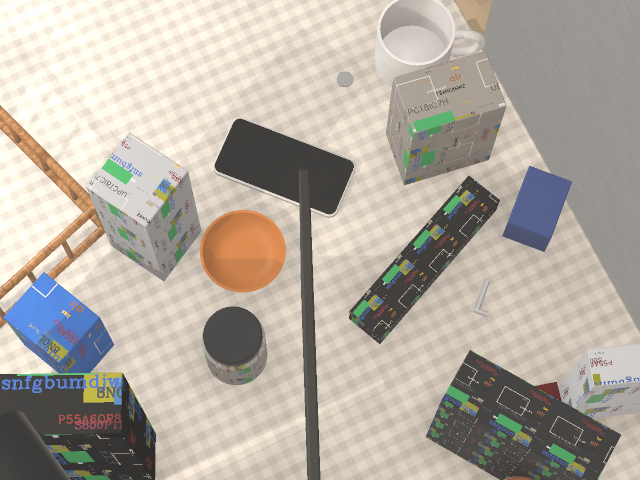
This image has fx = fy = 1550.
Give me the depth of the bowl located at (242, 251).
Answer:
1.71 m.
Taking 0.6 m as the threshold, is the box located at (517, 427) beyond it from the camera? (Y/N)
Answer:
Y.
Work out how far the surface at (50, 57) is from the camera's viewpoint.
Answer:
1.77 m.
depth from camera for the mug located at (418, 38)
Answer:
1.78 m.
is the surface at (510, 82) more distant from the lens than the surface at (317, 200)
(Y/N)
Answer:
Y.
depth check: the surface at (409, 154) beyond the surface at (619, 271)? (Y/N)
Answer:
N.
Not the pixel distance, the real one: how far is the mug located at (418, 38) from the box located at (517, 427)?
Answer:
0.53 m.
